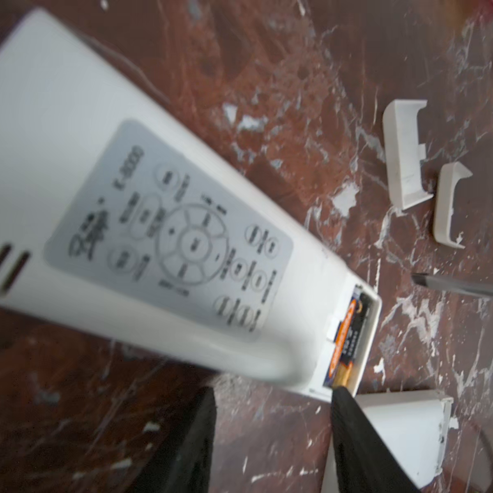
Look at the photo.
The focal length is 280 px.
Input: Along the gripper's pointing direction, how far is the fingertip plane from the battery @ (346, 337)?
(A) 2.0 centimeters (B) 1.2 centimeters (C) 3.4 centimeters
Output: (C)
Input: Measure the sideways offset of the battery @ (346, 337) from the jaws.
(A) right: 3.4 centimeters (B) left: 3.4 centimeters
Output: (A)
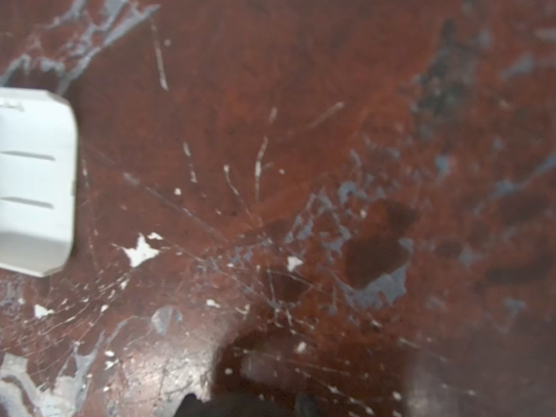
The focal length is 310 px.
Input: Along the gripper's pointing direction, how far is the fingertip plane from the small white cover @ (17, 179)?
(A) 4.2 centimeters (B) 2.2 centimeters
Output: (A)
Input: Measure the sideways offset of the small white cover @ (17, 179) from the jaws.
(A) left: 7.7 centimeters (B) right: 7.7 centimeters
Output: (A)
